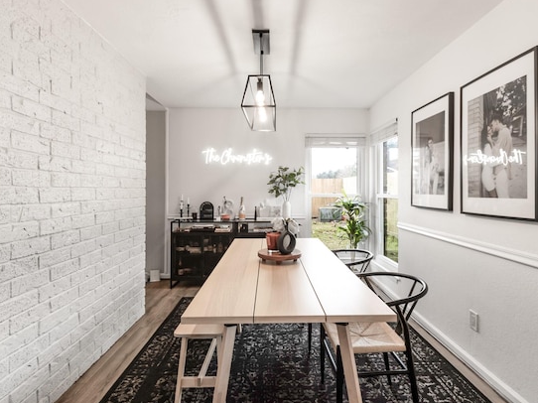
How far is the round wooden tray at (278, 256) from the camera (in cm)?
224.5
